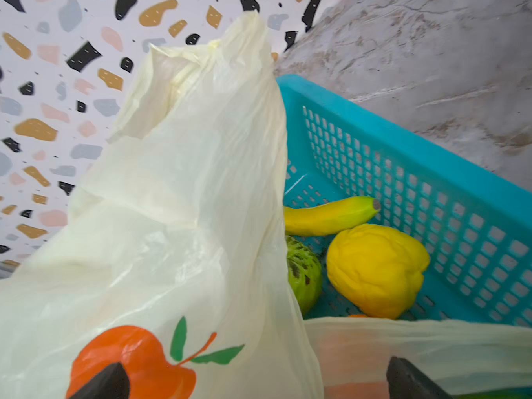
<question>Camera view: the teal perforated basket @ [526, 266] left or right of the gripper? Answer in a sentence.</question>
<answer>To center on the teal perforated basket, the arm must translate right.</answer>
<question>Camera view: the green round fruit left or right of the gripper? Answer in a sentence.</question>
<answer>To center on the green round fruit, the arm must translate right.</answer>
<question>Camera view: the yellow banana left or right of the gripper? Answer in a sentence.</question>
<answer>To center on the yellow banana, the arm must translate right.</answer>
<question>how far ahead along the gripper direction is the yellow banana
Measure in cm. Answer in a sentence.</question>
<answer>Along where the gripper points, the separation between its tips and the yellow banana is 15.9 cm.</answer>
<question>How far must the jaws travel forward to reach the level of the teal perforated basket (cm)? Answer in a sentence.</question>
<answer>For the fingertips to be even with the teal perforated basket, the arm must advance 4.8 cm.</answer>
<question>How much more forward travel do the fingers need to be level with the green round fruit (cm)? Answer in a sentence.</question>
<answer>The approach depth from the fingertips to the green round fruit is about 11.1 cm.</answer>
<question>Please tell me how far I should go up or down in the end effector's frame to center on the teal perforated basket. Measure in cm. Answer in a sentence.</question>
<answer>Relative to where the jaws point in the wrist view, the teal perforated basket is 1.2 cm up.</answer>
